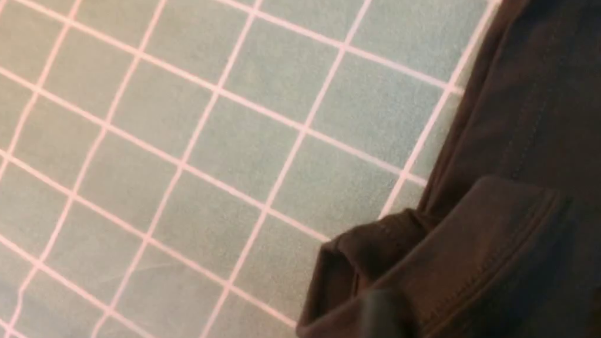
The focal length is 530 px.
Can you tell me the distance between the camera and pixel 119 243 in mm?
262

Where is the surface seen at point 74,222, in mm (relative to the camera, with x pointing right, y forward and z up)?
(-116, 271, -27)

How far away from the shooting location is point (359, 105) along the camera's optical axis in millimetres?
232

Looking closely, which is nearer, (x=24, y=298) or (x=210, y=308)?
(x=210, y=308)

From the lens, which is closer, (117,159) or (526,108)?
(526,108)

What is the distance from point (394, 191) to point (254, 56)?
0.092 metres

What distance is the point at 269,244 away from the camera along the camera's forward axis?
0.778 ft

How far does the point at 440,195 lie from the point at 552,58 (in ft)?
0.217

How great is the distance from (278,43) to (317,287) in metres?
0.114

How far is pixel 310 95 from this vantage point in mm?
240

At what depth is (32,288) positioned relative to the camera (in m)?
0.275

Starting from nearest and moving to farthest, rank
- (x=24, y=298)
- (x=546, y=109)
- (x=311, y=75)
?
(x=546, y=109), (x=311, y=75), (x=24, y=298)

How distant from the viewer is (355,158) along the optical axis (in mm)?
230

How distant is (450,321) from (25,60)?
0.853ft

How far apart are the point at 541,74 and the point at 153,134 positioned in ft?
0.573

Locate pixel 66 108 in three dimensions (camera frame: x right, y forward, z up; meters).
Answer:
(-0.123, 0.281, 0.032)

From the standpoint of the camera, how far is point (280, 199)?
0.238 metres

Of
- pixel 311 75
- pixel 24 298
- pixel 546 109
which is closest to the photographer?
pixel 546 109

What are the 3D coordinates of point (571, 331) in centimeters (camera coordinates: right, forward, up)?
(9.4, 18.6, -5.7)

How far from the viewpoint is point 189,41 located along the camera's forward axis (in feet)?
0.863

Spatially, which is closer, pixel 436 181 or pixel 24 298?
pixel 436 181

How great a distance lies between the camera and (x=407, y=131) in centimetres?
22.5

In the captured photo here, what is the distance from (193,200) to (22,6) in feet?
0.509
